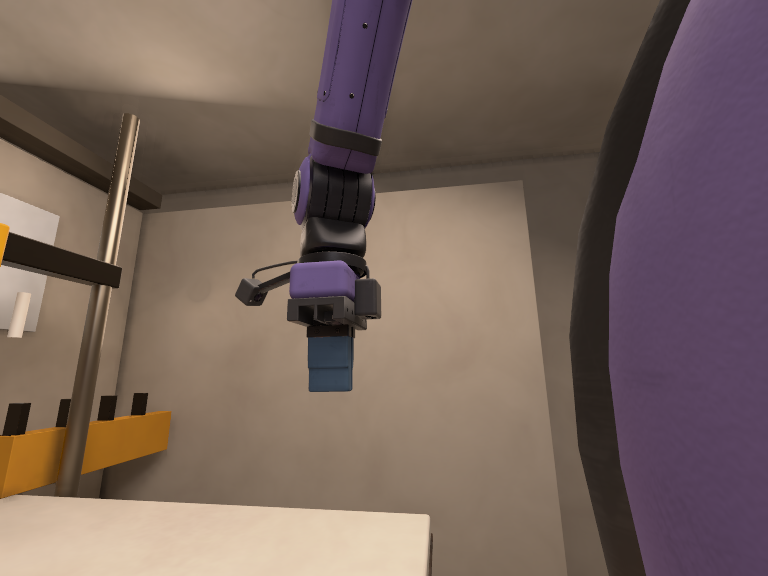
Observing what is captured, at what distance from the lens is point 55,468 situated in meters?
1.36

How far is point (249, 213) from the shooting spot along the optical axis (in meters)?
2.23

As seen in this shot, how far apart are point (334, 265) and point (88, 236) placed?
2343 mm

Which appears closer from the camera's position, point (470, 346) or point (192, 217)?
point (470, 346)

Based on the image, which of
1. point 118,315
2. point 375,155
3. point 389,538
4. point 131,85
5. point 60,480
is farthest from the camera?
point 118,315

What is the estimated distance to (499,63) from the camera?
1701mm

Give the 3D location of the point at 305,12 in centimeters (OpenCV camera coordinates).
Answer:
(-32.6, -114.4, 144.5)

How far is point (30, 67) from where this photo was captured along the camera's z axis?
1.69m

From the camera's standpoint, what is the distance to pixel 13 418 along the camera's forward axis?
4.133ft

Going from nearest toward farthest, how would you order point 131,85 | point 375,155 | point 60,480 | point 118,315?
point 375,155
point 60,480
point 131,85
point 118,315

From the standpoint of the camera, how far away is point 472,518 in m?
1.66

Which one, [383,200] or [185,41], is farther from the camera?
[383,200]

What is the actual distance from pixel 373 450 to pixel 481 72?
2000 millimetres

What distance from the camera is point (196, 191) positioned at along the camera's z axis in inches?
113.04

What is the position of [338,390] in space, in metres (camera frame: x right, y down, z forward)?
(-0.042, 0.094, 0.319)

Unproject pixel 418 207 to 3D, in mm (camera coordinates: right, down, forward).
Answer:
(204, -476, 2060)

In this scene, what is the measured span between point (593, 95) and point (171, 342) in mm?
2815

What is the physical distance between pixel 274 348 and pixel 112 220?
3.221 ft

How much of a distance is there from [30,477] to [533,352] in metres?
2.15

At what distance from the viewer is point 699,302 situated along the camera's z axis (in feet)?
0.07

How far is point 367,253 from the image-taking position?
2.04 meters

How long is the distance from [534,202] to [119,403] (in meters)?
2.94

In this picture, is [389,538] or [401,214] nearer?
[389,538]
